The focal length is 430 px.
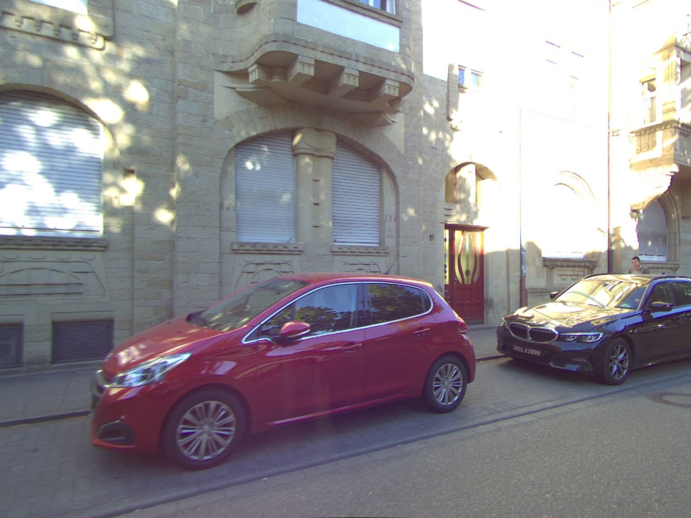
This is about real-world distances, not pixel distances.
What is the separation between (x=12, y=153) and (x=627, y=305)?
9102 millimetres

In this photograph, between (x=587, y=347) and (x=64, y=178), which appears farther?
(x=64, y=178)

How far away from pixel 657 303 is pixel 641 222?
8.65 meters

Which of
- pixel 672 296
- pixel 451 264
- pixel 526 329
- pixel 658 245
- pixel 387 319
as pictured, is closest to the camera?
pixel 387 319

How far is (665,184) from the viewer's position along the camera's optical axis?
1328cm

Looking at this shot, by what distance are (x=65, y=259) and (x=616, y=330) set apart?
792 centimetres

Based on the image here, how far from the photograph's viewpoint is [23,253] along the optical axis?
593 cm

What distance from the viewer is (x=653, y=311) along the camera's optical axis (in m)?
6.21

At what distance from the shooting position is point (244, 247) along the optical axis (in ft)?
23.0

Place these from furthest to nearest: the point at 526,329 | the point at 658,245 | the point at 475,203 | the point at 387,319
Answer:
the point at 658,245 > the point at 475,203 > the point at 526,329 > the point at 387,319

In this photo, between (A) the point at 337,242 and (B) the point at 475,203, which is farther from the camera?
(B) the point at 475,203

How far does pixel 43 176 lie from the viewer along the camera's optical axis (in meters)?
6.20

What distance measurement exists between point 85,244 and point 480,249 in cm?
814

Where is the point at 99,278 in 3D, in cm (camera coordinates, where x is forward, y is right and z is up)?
(635, -356, -27)

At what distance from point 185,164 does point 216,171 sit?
482mm

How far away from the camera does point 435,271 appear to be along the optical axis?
931 cm

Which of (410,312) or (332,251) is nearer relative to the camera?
(410,312)

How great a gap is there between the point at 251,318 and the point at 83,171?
4484mm

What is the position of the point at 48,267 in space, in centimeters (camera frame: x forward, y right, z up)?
(606, -410, -12)

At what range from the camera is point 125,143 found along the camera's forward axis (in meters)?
6.47

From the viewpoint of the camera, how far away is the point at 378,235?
8427mm

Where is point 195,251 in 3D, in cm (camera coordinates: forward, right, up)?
(659, -228, 10)

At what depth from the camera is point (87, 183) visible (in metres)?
6.47
